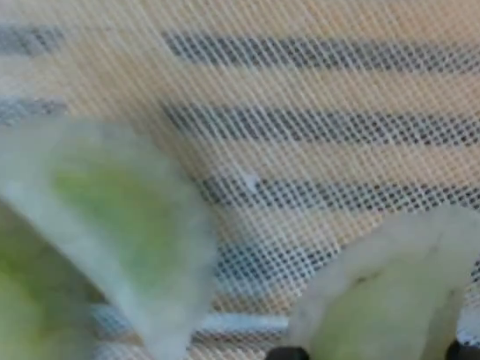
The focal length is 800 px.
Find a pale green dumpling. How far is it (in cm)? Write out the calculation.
Position in the image: (77, 172)
Opposite edges: (70, 258), (168, 158)
Size in pixels = sqrt((168 - 70)^2 + (258 - 158)^2) = 140 px
Real size ≈ 2.5 cm
Distance = focal length * real size / size in pixels = 800 * 2.5 / 140 = 14.3 cm
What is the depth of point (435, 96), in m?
0.154
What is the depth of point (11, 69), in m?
0.149
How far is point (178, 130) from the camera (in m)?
0.151
